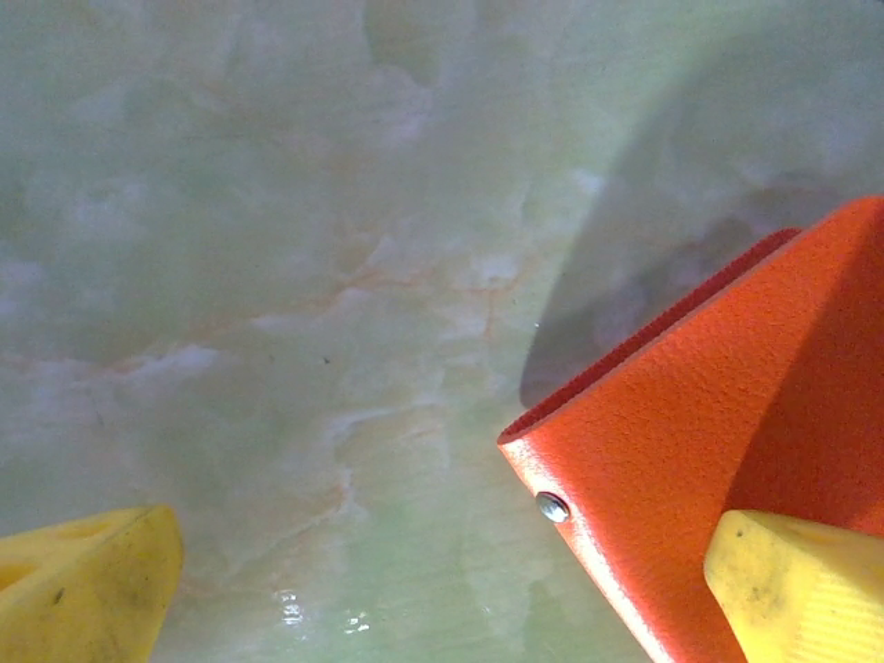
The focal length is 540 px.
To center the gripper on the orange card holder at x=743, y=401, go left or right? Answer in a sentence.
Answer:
Compared with the jaws, the orange card holder at x=743, y=401 is off to the right.
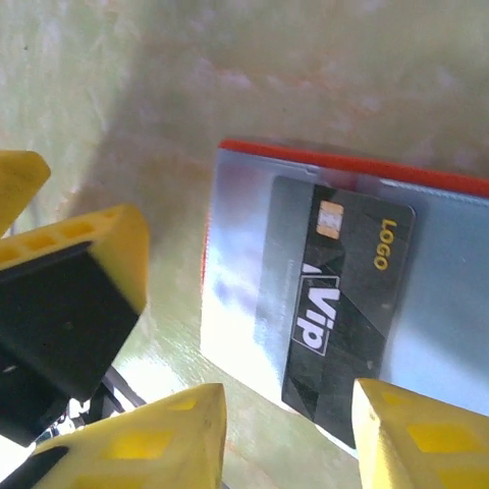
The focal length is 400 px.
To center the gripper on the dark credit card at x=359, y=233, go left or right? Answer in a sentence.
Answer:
Compared with the jaws, the dark credit card at x=359, y=233 is off to the right.
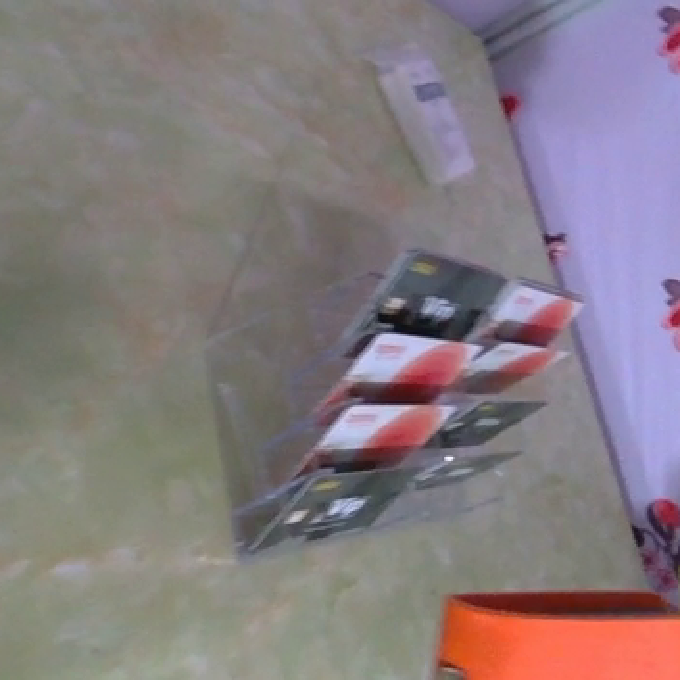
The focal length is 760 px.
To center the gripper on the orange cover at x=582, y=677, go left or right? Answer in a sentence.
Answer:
Compared with the jaws, the orange cover at x=582, y=677 is off to the right.
